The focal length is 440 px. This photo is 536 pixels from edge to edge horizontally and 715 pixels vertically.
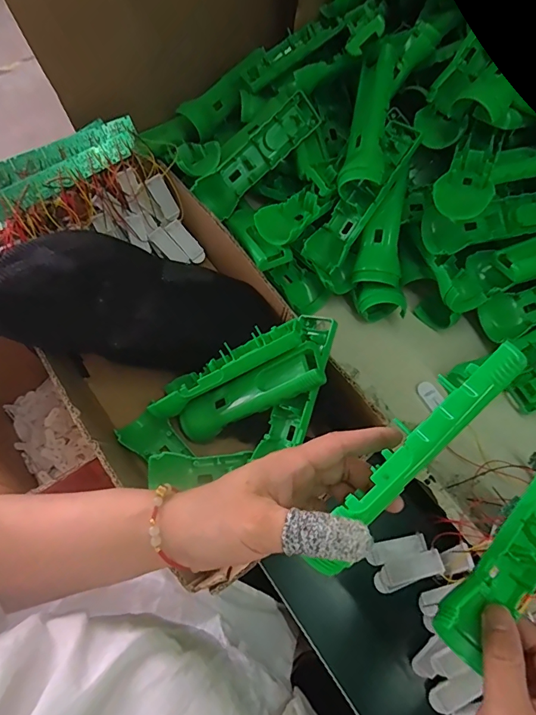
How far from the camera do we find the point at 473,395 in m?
0.23

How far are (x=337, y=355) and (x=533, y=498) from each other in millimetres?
266

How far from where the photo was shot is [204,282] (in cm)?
45.4

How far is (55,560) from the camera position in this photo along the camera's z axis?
0.26 m

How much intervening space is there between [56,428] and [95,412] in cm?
65.3

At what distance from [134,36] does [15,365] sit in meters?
0.69

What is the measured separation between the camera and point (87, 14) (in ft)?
1.51

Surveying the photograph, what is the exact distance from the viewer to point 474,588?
0.841ft

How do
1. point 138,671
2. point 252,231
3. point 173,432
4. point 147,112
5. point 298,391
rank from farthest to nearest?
point 147,112 → point 252,231 → point 173,432 → point 298,391 → point 138,671

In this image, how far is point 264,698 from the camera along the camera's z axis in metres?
0.32

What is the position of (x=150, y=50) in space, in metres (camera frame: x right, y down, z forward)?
(-0.143, -0.374, 0.531)

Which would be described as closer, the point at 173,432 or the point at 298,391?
the point at 298,391

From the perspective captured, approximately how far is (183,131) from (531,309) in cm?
46.5

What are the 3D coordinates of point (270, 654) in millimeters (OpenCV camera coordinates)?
(2, 296, 434)

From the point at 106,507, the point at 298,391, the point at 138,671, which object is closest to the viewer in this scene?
the point at 138,671

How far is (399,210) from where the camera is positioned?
0.45 m

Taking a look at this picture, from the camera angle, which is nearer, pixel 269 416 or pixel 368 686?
pixel 269 416

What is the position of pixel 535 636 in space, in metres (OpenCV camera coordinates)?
(0.162, 0.169, 0.264)

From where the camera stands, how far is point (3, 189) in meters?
0.45

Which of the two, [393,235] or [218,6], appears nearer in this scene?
[393,235]

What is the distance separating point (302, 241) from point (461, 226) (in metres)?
0.16

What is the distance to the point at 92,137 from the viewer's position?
18.82 inches

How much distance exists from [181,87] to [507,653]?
684 millimetres
